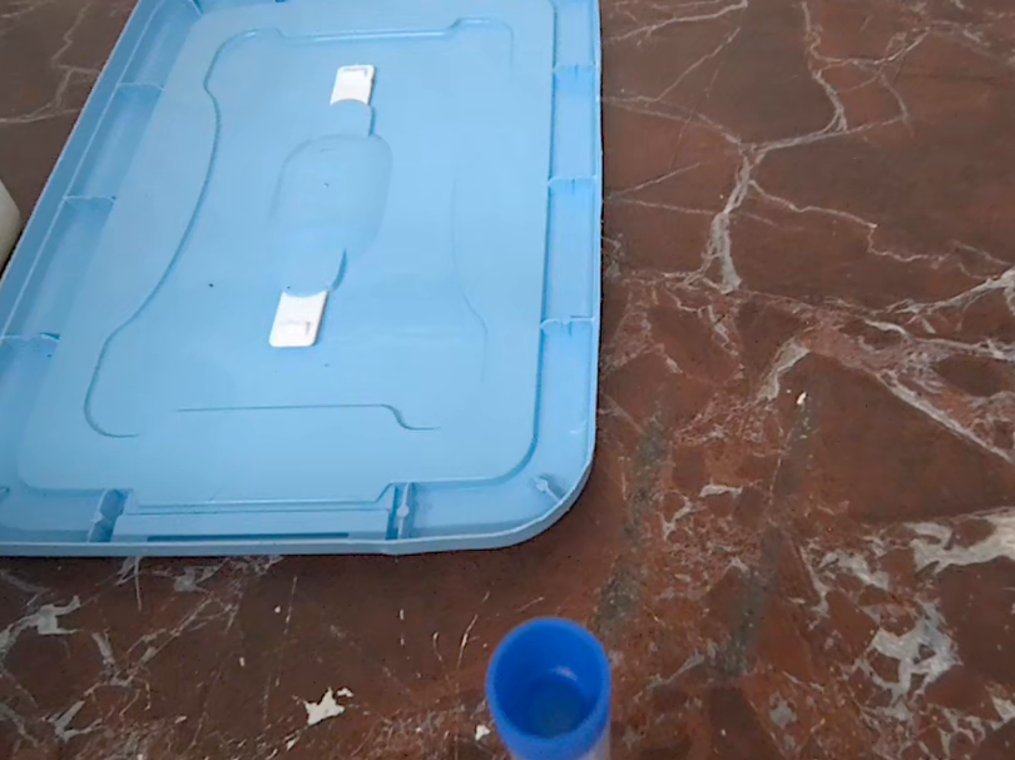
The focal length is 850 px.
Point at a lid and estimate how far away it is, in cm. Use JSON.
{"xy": [283, 353], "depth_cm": 33.9}
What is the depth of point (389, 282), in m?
0.35
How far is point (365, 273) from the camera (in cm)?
35.8
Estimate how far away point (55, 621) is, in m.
0.29
